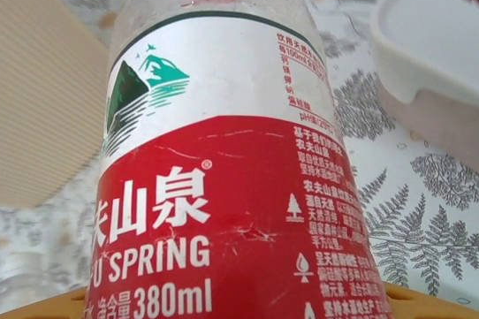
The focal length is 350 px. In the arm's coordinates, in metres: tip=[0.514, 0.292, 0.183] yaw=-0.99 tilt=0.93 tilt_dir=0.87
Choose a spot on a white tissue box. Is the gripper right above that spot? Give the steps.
White tissue box: pixel (452, 48)
Going straight down, the gripper lands at: (243, 296)
Gap right in the image ≈ 0.090 m
Gap up in the image ≈ 0.124 m
Image right, in the arm's axes = (cos(yaw), sin(yaw)) = (cos(-0.99), sin(-0.99)) = (0.549, -0.836)
Image up, in the arm's axes = (-sin(yaw), cos(yaw)) = (0.836, 0.549)
Move = gap right × image right + gap up × image up = 0.090 × (0.549, -0.836) + 0.124 × (0.836, 0.549) = (0.153, -0.007) m
New position = tip + move = (0.514, 0.292) + (0.153, -0.007) = (0.667, 0.285) m
Length of the move = √(0.153² + (-0.007)²) = 0.153 m
Lined up (within 0.02 m)? 0.153 ≥ 0.02, so no
